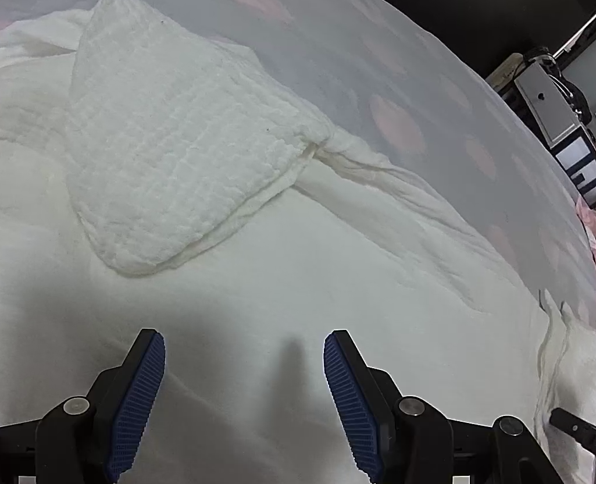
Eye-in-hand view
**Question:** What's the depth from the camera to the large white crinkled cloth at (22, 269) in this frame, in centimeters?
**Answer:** 11.6 cm

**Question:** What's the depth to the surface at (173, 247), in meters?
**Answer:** 0.131 m

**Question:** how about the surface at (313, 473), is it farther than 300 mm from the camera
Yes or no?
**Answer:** no

